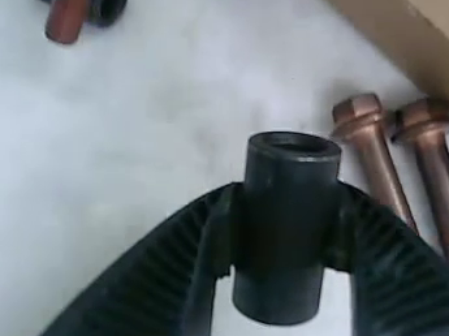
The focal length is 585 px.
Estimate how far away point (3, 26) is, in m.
0.193
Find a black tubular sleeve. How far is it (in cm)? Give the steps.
Pixel: (281, 245)
Edges: (277, 324), (300, 132)
Size in the image = sqrt((300 - 277)^2 + (324 - 132)^2) = 193 px
True size ≈ 4.1 cm
Depth = focal length * true size / size in the image = 585 * 4.1 / 193 = 12.4 cm
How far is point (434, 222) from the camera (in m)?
0.172
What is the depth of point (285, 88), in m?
0.189
